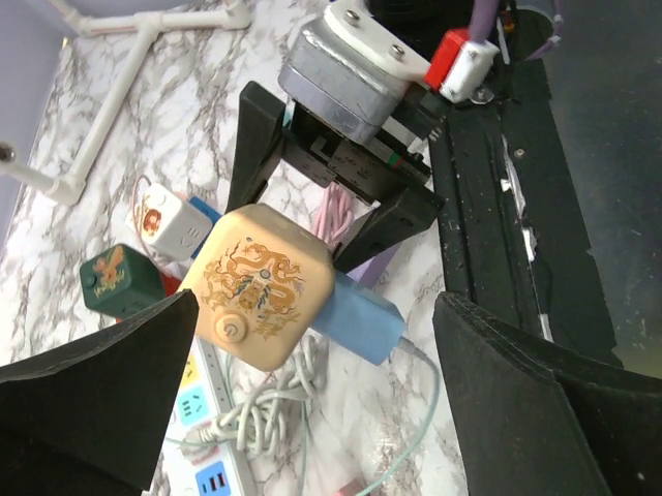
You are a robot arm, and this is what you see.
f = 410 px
| the light blue plug at pixel x=359, y=319 sideways correction | 1.8 cm right |
| viewer distance to the light blue plug at pixel x=359, y=319 | 19.0 cm |
